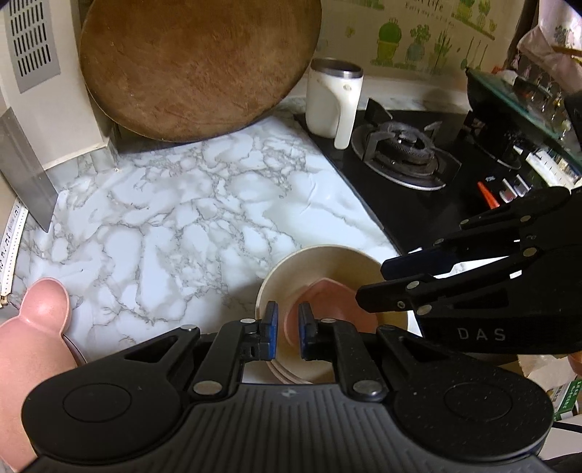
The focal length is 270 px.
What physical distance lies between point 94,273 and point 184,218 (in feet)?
0.463

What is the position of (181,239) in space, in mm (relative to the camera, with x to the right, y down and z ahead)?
(-132, -4, 319)

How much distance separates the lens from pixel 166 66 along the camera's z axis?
301mm

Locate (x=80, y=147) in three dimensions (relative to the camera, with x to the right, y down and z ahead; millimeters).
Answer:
(-341, -156, 331)

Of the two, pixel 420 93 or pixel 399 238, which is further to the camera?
pixel 420 93

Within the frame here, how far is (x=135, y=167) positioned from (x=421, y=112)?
2.305 feet

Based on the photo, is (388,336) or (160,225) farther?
(160,225)

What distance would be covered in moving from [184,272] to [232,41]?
0.337 metres

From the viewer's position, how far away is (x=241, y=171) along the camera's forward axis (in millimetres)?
403

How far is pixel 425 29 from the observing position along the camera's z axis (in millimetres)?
502

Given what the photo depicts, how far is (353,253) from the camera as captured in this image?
209 mm

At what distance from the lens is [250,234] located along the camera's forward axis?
33.3cm

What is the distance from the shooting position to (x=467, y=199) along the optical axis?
0.411 m

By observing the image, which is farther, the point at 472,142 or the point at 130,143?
the point at 472,142

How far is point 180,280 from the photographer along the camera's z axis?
0.939 feet

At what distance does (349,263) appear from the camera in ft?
0.698

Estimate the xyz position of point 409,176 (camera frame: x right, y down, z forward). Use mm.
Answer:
(204, -111, 416)

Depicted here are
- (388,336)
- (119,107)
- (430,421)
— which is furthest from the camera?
(119,107)

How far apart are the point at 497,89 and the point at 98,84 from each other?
2.633 ft

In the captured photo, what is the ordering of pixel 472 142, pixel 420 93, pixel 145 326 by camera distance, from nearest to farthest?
pixel 145 326
pixel 472 142
pixel 420 93

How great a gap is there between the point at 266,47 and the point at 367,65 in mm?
354

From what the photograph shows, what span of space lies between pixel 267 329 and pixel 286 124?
47.4 cm

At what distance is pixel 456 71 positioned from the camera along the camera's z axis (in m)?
0.653
